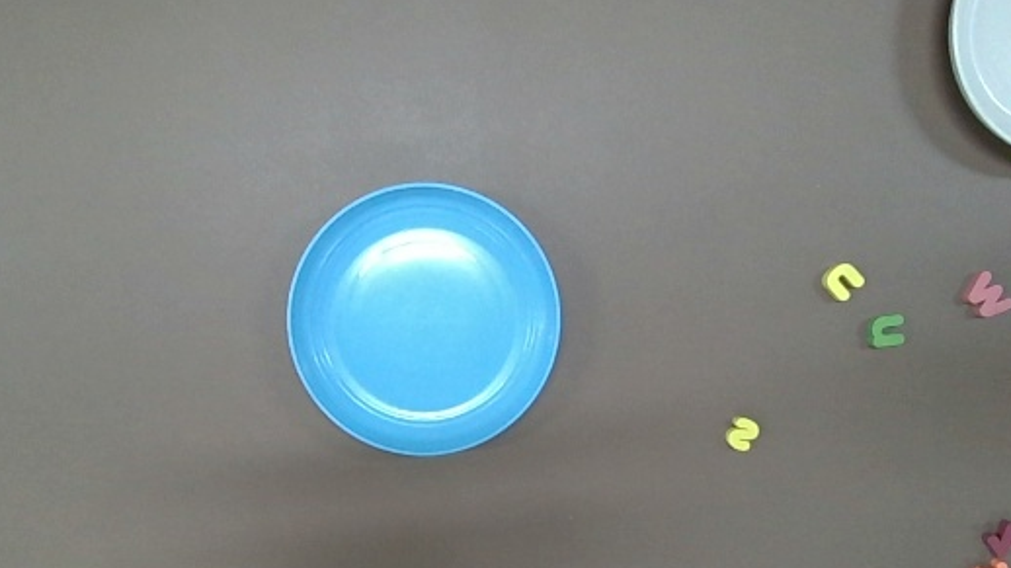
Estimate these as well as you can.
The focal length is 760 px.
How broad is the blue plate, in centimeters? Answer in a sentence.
The width across the blue plate works out to 20 centimeters.
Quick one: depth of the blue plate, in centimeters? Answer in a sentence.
The blue plate has a depth from the camera of 56 centimeters.
